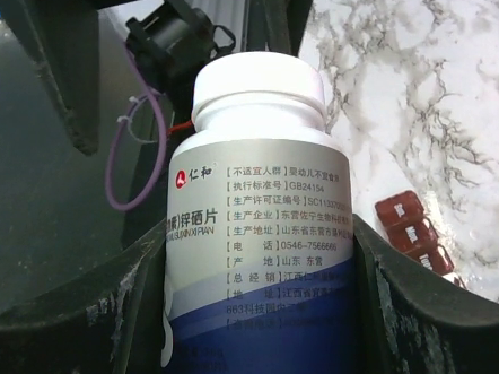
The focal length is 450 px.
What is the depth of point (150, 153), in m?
0.553
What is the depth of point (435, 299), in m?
0.078
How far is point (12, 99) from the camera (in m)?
0.700
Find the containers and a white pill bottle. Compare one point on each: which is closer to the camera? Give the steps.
Containers: at (413, 232), depth ≈ 38.8 cm
White pill bottle: at (259, 266), depth ≈ 9.6 cm
Comparison: 9.6 < 38.8
Answer: white pill bottle
